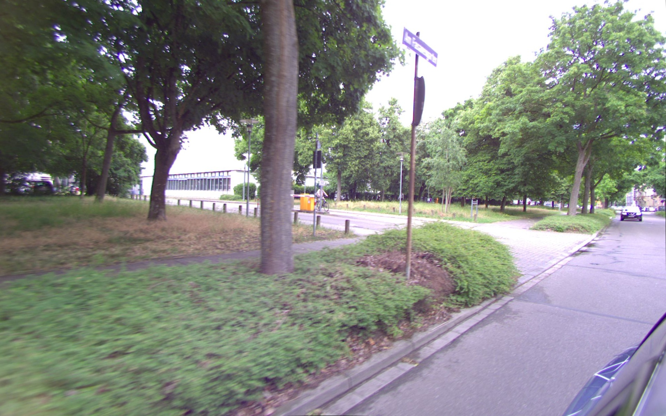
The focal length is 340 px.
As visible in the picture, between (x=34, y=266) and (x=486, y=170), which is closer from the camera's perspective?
(x=34, y=266)

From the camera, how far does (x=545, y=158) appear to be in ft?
96.9

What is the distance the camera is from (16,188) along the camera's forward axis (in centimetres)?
2990

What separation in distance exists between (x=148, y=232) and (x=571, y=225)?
20.1 m

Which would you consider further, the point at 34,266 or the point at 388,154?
the point at 388,154

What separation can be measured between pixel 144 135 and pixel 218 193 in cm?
3936

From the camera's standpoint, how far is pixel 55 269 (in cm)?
560

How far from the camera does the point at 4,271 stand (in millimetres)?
5269

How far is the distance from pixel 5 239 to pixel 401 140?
34.0 m

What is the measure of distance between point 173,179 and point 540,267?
6440 cm

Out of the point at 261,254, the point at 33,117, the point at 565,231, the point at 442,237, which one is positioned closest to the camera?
the point at 442,237

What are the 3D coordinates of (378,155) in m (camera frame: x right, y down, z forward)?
(4.82, -4.49, 33.36)

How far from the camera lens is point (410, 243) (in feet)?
17.8

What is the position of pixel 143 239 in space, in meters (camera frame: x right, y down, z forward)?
(-4.38, 0.81, 8.14)

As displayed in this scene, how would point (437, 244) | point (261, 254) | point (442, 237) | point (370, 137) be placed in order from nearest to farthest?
point (437, 244) < point (442, 237) < point (261, 254) < point (370, 137)

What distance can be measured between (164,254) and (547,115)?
81.2 feet

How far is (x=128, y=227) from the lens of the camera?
916 centimetres

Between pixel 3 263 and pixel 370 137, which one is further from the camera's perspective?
pixel 370 137

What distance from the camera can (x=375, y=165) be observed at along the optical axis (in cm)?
3615

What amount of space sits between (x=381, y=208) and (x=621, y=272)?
19.4 m

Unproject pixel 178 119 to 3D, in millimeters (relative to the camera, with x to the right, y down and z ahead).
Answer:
(-4467, -2413, 10217)

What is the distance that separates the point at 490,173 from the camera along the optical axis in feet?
100

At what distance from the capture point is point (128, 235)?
27.0ft
